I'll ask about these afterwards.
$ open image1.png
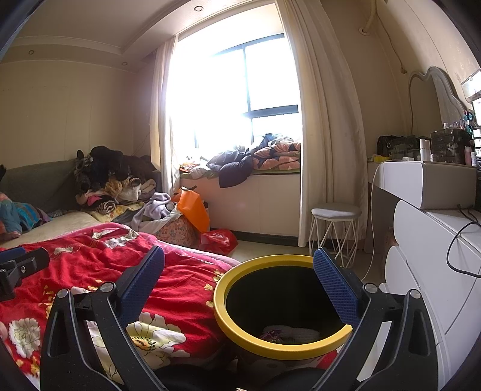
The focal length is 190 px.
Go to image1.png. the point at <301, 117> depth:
115.7 cm
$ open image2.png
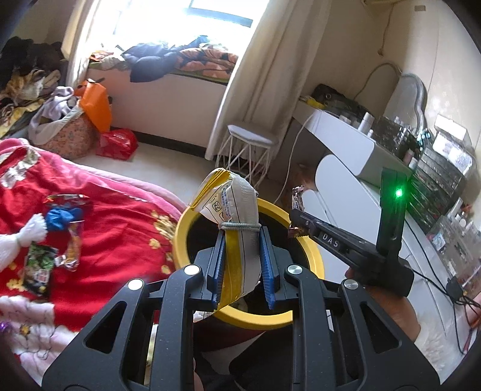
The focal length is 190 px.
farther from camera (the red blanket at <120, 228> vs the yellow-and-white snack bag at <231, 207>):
The red blanket
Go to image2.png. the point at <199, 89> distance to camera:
122.3 cm
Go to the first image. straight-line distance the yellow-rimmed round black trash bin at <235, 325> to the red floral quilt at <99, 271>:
38.5 cm
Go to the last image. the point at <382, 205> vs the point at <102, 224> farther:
The point at <102, 224>
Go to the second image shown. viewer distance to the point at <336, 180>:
65.5 cm
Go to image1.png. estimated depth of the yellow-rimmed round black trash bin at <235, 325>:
21.1 cm
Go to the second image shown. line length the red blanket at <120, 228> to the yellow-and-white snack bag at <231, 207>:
23.3 cm
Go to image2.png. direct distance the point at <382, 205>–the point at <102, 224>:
37.4 cm
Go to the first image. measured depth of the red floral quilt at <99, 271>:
35.0 cm
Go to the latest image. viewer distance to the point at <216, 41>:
113.0 cm
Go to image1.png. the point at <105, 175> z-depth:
150.5 cm
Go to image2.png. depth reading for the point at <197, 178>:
132.4 cm
